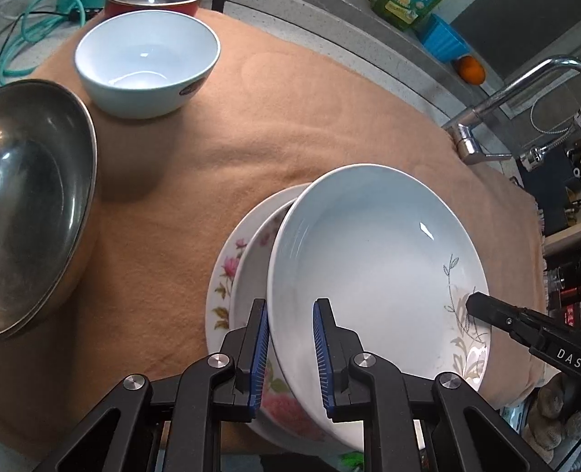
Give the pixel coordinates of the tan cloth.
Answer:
[297,114]

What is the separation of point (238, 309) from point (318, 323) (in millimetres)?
54

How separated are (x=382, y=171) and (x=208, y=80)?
178mm

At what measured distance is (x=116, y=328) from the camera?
0.459 feet

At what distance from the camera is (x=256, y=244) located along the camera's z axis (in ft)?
0.503

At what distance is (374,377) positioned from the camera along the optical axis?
69mm

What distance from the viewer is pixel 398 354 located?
0.162 m

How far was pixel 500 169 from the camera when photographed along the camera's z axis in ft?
1.908

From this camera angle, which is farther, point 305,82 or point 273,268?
point 305,82

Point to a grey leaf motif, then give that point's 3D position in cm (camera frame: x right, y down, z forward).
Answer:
[451, 265], at (12.8, 2.4, 19.4)

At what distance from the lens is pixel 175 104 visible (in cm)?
16.3

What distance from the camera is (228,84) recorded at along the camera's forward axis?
231mm

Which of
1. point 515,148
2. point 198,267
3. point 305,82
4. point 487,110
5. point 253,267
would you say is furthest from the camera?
point 515,148

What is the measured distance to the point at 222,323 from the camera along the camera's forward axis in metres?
0.148

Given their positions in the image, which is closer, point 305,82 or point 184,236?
point 184,236

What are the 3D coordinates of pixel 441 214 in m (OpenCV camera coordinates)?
(0.117, -0.016, 0.192)

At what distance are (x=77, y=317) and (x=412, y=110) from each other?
1.531 feet

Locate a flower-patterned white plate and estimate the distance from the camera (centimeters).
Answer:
(228,278), 15.8 centimeters

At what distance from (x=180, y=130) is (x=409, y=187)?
17.9 centimetres

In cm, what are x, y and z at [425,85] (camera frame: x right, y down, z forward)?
(27.6, -30.6, 46.2)
